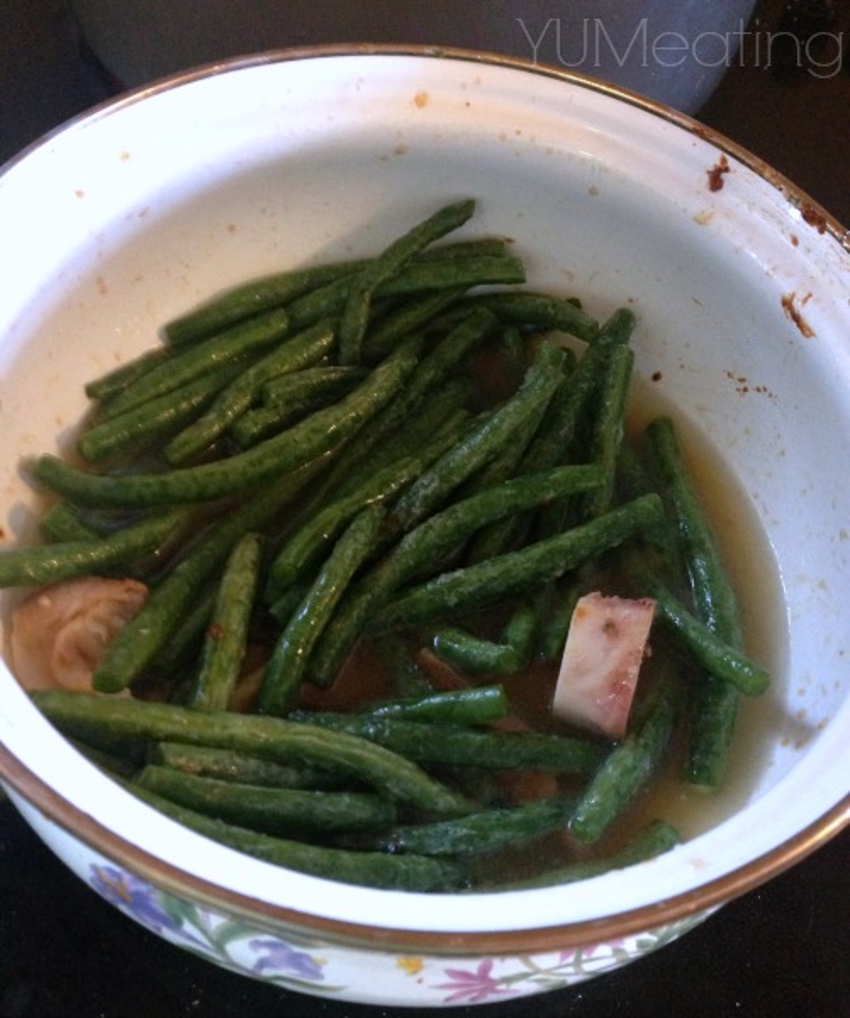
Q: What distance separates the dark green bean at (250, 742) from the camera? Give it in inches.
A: Maybe 15.0 inches.
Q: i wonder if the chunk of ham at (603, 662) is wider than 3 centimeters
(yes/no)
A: no
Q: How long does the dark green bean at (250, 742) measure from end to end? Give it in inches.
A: 4.0 inches, roughly.
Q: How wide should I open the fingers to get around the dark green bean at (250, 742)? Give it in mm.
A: About 8 millimeters.
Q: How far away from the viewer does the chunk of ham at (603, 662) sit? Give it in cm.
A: It's about 41.5 centimeters away.
